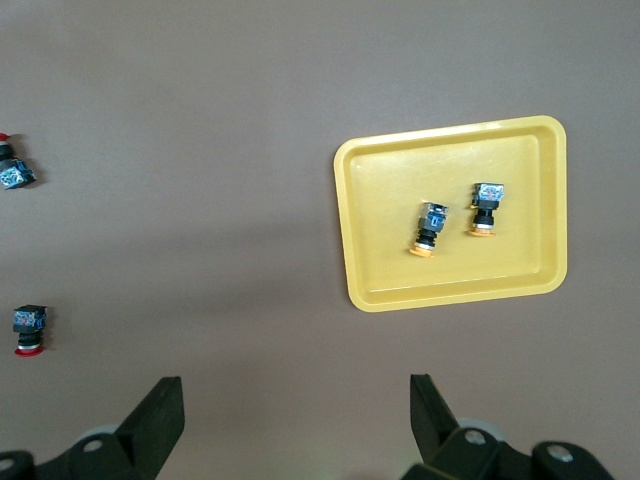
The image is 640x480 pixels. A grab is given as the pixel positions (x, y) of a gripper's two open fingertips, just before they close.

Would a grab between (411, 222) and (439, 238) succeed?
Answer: Yes

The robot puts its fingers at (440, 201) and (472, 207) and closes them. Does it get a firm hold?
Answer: No

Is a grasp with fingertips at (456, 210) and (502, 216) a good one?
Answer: Yes

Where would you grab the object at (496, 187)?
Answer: [[467, 209], [493, 213]]

